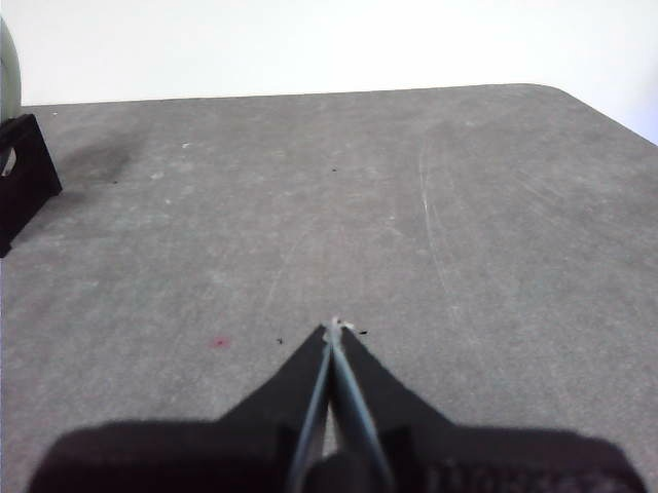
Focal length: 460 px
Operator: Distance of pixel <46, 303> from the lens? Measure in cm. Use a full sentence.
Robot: The depth of pixel <46, 303> is 31.9 cm.
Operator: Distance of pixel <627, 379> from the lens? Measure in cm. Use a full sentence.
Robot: The depth of pixel <627, 379> is 26.2 cm.
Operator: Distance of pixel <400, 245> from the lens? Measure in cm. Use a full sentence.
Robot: The depth of pixel <400, 245> is 37.4 cm.
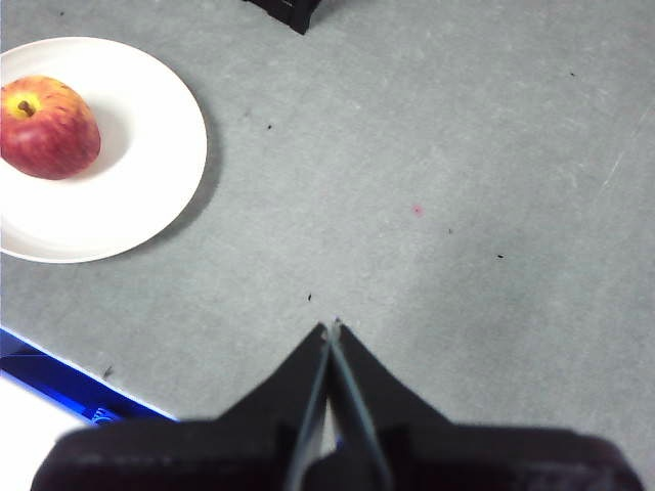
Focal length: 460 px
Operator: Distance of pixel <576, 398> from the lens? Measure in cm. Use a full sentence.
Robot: The depth of pixel <576, 398> is 41.1 cm.
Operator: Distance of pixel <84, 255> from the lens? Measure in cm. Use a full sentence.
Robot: The depth of pixel <84, 255> is 35.3 cm.
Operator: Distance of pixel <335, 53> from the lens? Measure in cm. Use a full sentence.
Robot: The depth of pixel <335, 53> is 47.0 cm.
